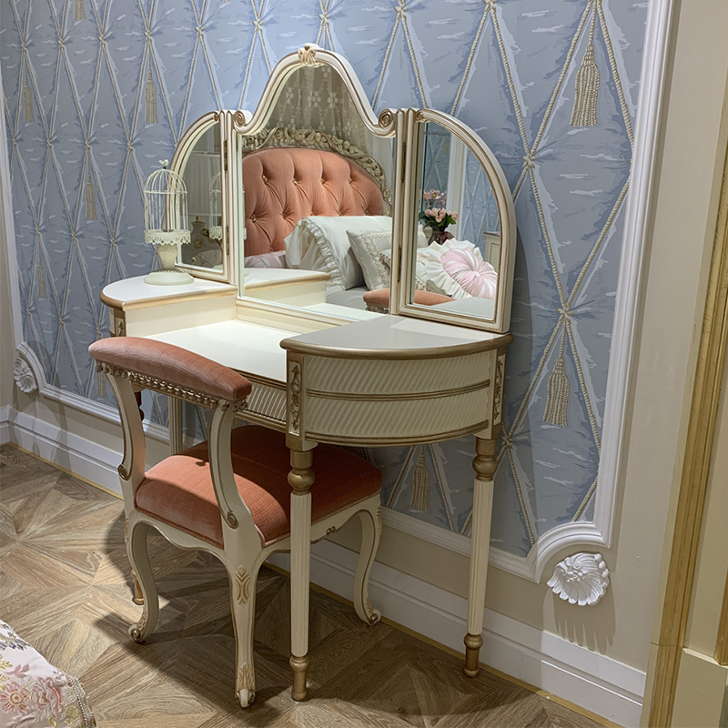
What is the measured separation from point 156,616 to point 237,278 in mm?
1027

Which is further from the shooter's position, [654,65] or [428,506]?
[428,506]

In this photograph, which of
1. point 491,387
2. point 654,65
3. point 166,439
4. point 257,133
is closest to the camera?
point 654,65

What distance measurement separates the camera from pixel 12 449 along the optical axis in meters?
3.36

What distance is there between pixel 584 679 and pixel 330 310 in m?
1.18

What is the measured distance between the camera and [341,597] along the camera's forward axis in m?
2.31

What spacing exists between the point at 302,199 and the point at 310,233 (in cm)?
10

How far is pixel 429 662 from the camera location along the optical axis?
6.67 feet

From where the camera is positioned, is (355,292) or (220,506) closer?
(220,506)

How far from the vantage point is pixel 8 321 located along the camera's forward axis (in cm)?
330

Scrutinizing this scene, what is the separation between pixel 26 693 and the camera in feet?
3.62

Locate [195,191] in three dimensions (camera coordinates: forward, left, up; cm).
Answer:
(239, 54, 55)

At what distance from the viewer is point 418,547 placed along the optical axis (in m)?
2.13

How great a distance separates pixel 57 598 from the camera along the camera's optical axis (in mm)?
2295

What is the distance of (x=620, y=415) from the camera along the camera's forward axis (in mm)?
1719

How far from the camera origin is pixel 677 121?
154 cm

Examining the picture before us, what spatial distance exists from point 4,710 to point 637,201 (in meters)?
1.49

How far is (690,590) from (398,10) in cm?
164

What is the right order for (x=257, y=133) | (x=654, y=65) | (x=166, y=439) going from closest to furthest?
(x=654, y=65), (x=257, y=133), (x=166, y=439)

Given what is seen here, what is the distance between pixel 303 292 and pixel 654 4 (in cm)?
114

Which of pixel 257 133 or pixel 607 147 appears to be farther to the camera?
pixel 257 133

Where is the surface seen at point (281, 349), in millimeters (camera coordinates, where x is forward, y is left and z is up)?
(2076, 229, 39)

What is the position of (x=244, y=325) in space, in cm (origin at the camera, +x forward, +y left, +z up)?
(234, 37, 12)
